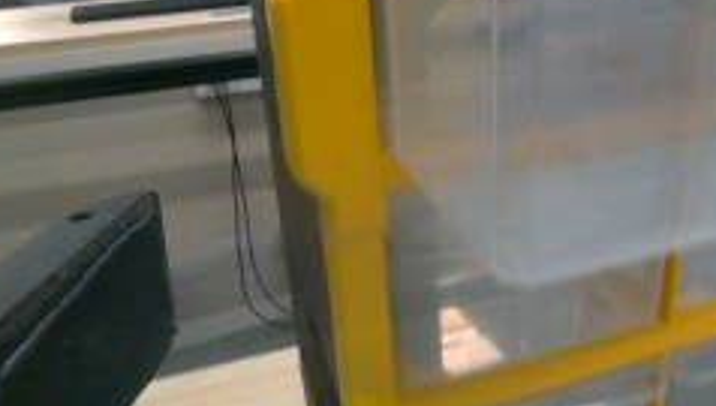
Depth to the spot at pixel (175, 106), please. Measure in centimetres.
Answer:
About 126.2 cm
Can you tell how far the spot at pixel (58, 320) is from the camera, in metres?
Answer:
About 0.072 m
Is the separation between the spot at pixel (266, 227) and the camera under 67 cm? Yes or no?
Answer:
No
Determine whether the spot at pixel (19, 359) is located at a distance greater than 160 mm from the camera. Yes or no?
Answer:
No
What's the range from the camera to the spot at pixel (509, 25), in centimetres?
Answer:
About 12.1 cm
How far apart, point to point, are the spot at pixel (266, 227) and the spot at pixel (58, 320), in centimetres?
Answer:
About 135.0 cm
